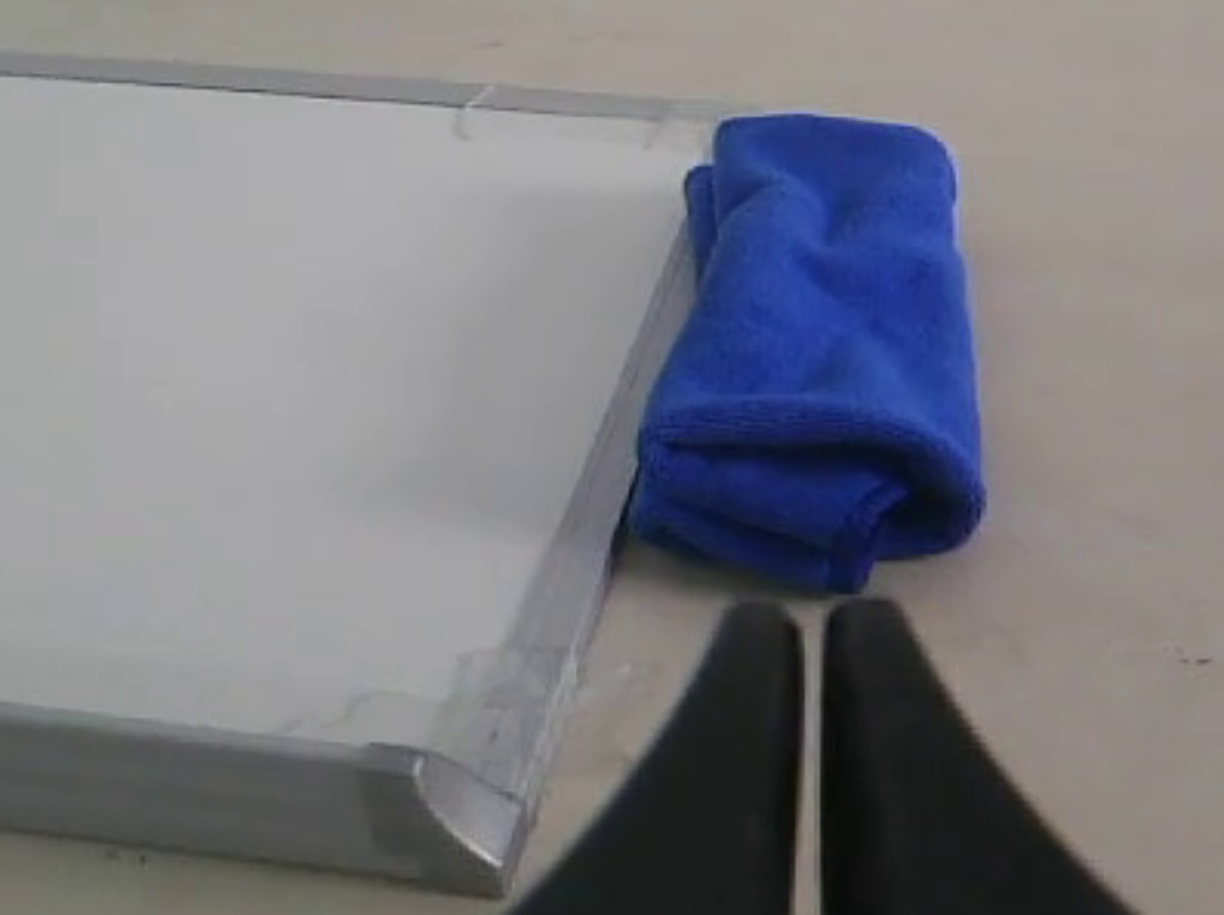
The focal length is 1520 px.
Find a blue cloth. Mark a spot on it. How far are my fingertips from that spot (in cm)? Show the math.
Where the fingertips would meet: pixel (827, 703), depth ≈ 12.0 cm
Blue cloth: pixel (815, 343), depth ≈ 37.5 cm
Ahead = object depth − fingertip depth = 37.5 − 12.0 = 25.5 cm
Right of the fingertips ≈ -0.4 cm
Down from the fingertips ≈ -2.1 cm
Total distance = √(ahead² + right² + down²) = √(25.5² + (-0.4)² + (-2.1)²) = 25.6 cm
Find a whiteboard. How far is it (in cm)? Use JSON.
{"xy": [195, 349], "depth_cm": 42.6}
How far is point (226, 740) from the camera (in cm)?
28.3
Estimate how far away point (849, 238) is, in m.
0.41
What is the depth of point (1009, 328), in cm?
43.6
